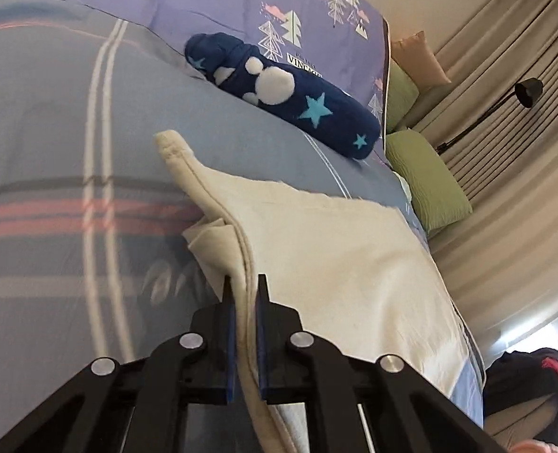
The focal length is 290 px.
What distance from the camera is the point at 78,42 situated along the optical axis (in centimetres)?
24.1

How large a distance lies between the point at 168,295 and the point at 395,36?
1.696m

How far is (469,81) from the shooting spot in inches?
48.60

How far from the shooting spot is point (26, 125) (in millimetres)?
154

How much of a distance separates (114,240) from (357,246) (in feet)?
0.694

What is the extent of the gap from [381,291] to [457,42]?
6.166 feet

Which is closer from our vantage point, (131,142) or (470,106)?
(131,142)

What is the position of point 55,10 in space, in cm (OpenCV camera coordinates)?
(-34.5, -34.4, 25.6)

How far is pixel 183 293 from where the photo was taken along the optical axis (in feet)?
0.518

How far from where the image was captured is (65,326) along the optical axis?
10.8cm

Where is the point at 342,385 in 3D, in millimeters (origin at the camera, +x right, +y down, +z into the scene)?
(16, 37, 60)

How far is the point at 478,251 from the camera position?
121.1cm

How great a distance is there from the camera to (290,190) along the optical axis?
0.260 m

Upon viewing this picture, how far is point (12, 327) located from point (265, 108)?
43.4 centimetres

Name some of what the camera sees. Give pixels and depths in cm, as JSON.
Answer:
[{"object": "bed", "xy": [14, 130], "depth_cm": 14.7}]

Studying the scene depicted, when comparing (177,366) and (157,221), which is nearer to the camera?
(177,366)

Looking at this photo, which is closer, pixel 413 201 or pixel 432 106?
pixel 413 201

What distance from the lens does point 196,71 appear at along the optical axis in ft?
1.284
